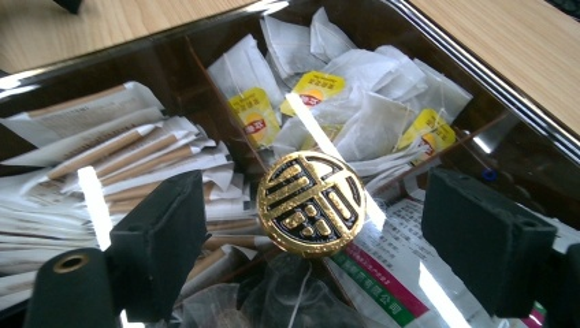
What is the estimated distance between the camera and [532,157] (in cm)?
15.0

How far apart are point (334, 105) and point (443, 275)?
0.283 ft

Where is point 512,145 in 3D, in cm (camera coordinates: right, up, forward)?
(11.7, 1.0, 15.6)

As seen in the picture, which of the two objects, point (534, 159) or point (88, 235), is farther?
point (534, 159)

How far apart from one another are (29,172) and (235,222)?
11.0 centimetres

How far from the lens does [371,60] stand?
0.535ft

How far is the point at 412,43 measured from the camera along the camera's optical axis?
0.586 feet

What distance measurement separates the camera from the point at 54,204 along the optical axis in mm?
128

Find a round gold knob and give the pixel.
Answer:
(311,205)

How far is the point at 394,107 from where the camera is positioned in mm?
144

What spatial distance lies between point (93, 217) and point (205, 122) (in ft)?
0.26

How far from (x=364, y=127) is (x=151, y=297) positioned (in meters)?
0.12

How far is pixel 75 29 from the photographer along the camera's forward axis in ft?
0.81

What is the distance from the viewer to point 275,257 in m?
0.11

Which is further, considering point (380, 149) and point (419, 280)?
point (380, 149)

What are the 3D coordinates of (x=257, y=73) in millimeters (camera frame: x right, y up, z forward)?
(-17, 50, 165)

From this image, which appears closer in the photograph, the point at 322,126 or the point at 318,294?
the point at 318,294

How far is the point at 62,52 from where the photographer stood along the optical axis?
23.1cm
